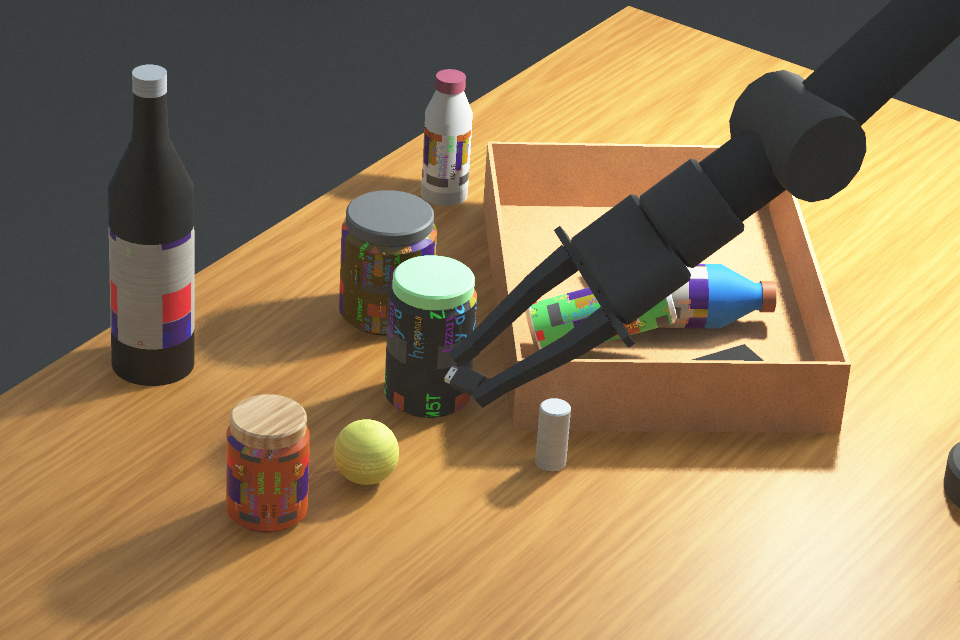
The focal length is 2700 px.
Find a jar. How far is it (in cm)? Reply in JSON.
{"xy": [267, 463], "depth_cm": 223.9}
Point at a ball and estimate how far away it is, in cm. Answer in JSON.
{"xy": [366, 452], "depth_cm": 231.4}
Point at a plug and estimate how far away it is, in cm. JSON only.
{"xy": [464, 379], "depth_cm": 201.4}
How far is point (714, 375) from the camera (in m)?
2.413
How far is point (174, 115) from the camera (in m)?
4.285
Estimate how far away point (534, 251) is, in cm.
269.0
